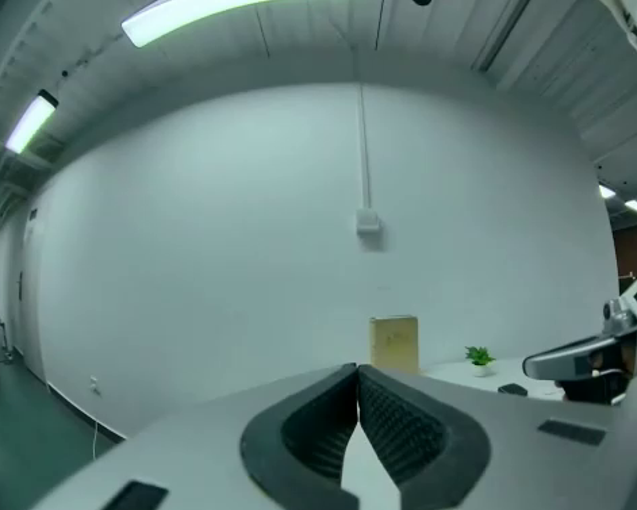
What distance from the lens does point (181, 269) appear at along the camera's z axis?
2.923 feet

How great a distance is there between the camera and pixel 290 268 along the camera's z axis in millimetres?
821

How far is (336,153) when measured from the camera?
2.917ft

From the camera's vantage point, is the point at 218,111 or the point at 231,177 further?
the point at 218,111

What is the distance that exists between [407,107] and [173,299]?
152.0cm

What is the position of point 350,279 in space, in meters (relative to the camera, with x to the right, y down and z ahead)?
(0.125, 0.096, 0.784)

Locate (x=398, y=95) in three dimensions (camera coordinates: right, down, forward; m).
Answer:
(0.411, -0.909, 0.922)

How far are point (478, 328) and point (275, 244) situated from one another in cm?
94.0

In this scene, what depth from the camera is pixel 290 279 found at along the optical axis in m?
0.814

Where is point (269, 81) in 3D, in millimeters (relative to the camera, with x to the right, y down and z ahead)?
(-332, -1043, 1041)

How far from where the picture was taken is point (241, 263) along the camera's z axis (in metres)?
0.853

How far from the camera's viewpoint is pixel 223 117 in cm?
102.6

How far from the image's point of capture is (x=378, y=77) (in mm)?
962

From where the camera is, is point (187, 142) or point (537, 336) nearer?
point (537, 336)

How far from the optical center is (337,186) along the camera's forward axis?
0.858 m

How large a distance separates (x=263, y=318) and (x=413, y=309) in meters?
0.602

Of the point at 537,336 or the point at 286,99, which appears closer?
the point at 537,336

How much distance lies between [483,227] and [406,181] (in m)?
0.423

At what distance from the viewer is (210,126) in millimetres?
1026

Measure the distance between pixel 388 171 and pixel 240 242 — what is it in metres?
0.723

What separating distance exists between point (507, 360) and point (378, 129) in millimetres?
1225
